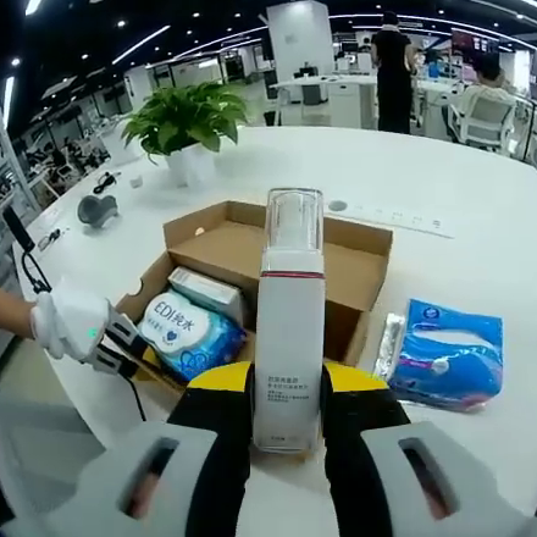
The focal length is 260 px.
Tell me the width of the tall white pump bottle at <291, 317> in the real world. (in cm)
2.7cm

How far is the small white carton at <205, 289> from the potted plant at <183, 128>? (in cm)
47.7cm

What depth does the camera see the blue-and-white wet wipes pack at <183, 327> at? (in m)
0.283m

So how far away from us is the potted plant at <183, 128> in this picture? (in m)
0.584m

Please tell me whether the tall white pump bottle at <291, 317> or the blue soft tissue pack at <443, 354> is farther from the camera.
The blue soft tissue pack

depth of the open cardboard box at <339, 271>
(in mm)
310mm

